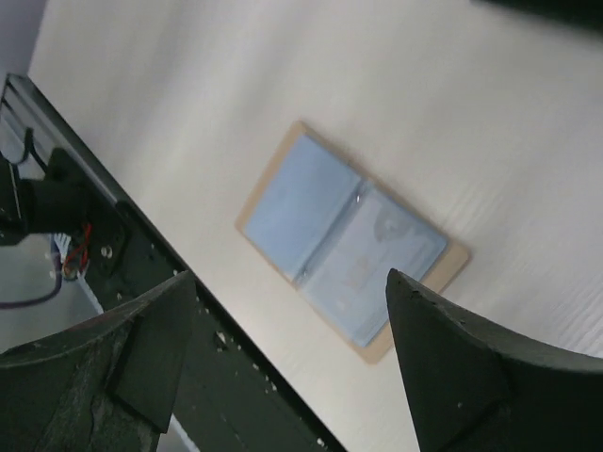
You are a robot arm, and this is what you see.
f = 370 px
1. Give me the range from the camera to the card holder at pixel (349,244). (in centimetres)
25.9 cm
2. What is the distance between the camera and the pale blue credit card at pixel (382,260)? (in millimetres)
246 mm
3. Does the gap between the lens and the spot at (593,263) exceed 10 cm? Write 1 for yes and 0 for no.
1
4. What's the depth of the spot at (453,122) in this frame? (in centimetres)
22.6 cm
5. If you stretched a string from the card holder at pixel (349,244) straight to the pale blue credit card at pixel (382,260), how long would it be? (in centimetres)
2.6 cm
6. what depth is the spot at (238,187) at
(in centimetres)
32.1 cm
